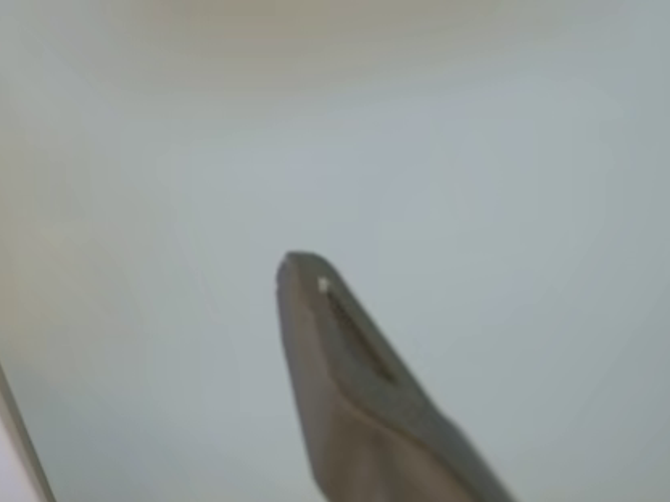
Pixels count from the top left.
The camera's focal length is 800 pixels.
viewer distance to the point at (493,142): 27.2 cm.
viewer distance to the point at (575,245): 30.9 cm.
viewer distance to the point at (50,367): 32.4 cm.
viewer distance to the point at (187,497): 40.5 cm.
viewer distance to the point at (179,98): 24.2 cm.
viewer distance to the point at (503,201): 29.0 cm.
